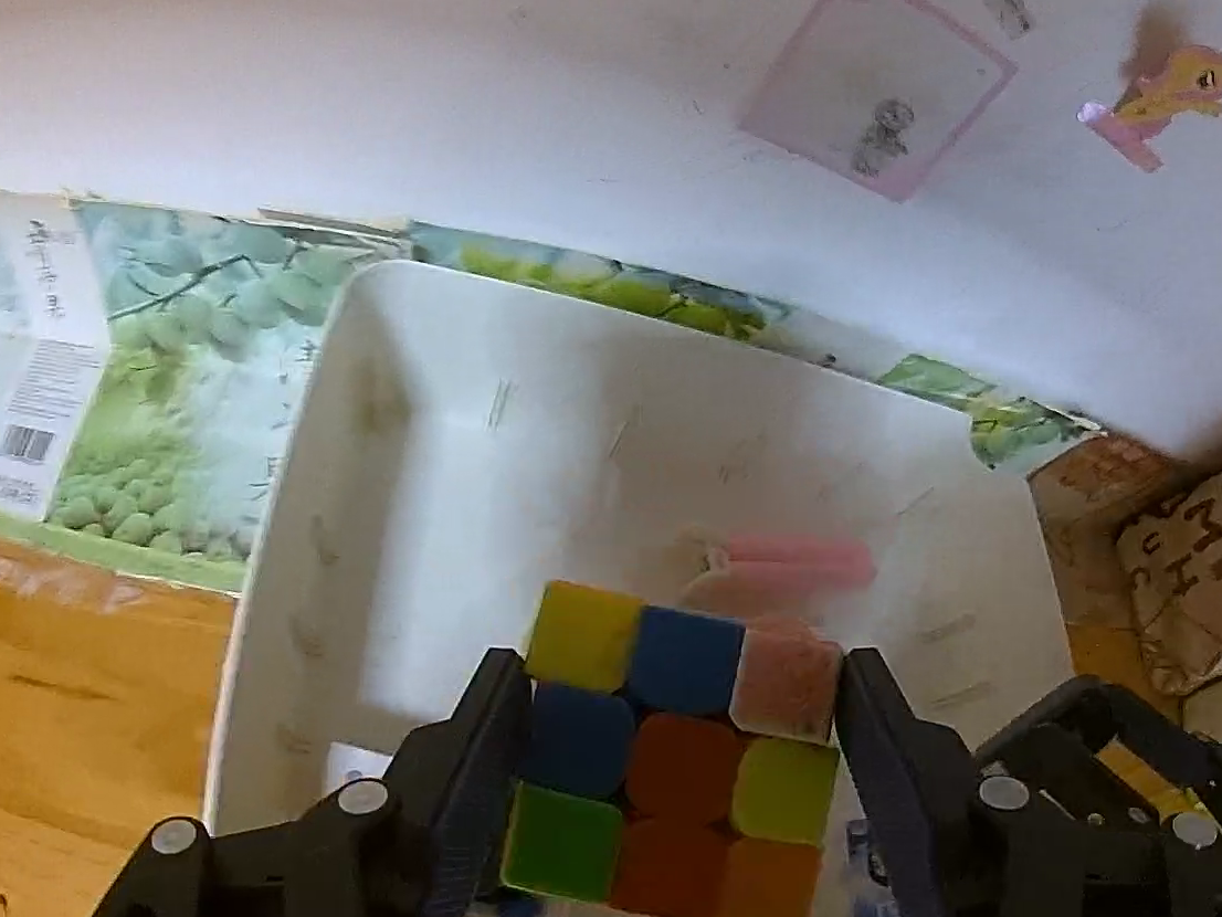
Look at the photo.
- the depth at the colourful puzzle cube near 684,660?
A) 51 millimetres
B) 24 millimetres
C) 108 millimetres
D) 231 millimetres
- C
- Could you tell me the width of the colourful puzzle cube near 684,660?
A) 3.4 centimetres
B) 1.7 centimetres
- B
